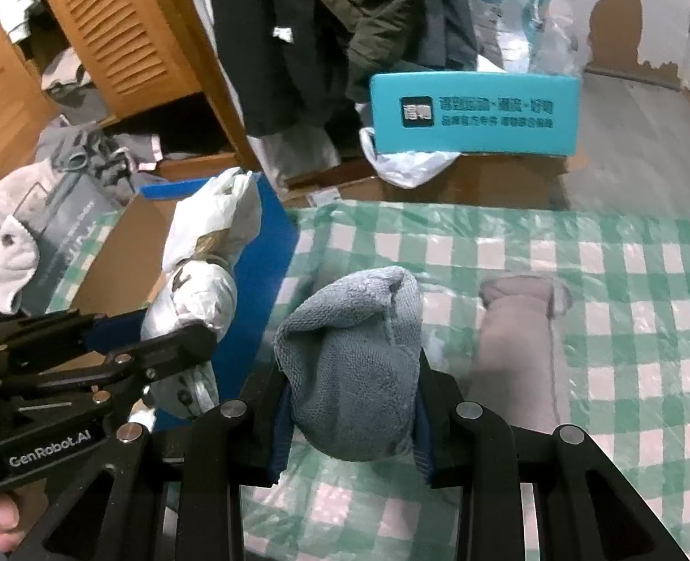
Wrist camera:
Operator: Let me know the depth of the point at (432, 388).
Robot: roughly 9.0 centimetres
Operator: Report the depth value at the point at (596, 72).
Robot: roughly 106.3 centimetres
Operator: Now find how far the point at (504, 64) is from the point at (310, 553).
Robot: roughly 67.2 centimetres
